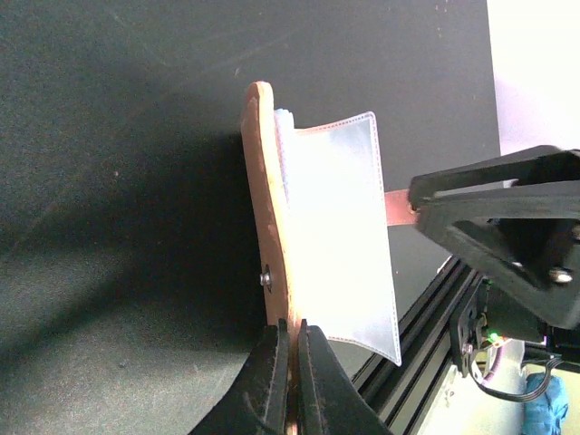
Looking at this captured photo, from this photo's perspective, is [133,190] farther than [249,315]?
No

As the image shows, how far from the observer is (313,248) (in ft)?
0.394

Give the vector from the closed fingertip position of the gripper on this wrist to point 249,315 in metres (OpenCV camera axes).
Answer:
(-0.019, 0.009, 0.061)

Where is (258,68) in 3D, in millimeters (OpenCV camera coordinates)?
(-15, -71, 165)

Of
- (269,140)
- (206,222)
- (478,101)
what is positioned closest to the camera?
(269,140)

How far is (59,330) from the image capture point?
101 millimetres

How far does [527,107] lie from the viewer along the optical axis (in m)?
0.596

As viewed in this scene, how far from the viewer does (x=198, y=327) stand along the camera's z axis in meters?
0.137

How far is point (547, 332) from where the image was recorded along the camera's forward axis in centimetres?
36.8

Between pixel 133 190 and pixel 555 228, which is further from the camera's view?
pixel 555 228

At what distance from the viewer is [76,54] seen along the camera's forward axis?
0.107 m

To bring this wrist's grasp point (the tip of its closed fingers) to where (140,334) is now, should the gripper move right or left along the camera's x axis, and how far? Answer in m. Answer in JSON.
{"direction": "left", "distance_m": 0.051}

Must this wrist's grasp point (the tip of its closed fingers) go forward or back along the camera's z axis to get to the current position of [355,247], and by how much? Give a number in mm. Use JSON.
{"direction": "forward", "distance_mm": 33}

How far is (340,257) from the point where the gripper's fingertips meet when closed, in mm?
40

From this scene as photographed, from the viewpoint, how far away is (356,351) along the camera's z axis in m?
0.224

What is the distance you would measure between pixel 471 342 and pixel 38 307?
15.80 inches

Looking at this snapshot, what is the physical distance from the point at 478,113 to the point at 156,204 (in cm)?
47.8

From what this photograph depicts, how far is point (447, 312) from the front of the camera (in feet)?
1.155

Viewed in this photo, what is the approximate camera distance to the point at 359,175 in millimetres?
124

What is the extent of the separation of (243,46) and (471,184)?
13.5 centimetres

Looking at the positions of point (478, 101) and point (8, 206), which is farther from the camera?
point (478, 101)

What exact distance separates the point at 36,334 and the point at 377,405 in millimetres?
221

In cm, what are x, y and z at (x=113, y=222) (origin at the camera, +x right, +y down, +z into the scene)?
(-5.7, 0.1, 11.4)

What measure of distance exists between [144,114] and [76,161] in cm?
2.9

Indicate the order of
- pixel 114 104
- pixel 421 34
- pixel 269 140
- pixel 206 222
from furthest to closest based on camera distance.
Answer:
pixel 421 34 → pixel 206 222 → pixel 114 104 → pixel 269 140

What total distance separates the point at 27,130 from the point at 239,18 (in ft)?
0.333

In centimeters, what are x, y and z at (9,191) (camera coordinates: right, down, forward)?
(-7.5, -0.8, 9.3)
